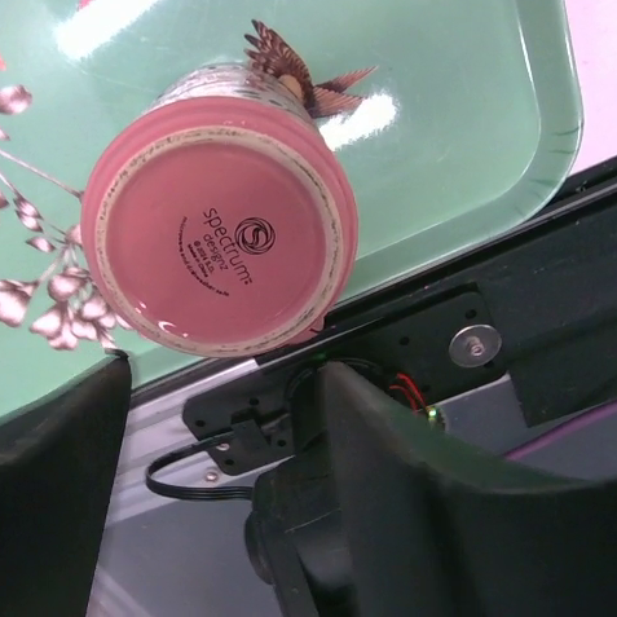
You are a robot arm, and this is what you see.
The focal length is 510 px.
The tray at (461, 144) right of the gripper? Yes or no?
Yes.
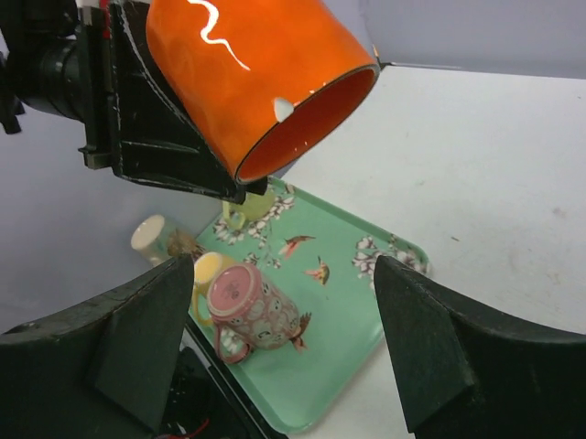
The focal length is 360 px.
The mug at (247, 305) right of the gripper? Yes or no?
No.
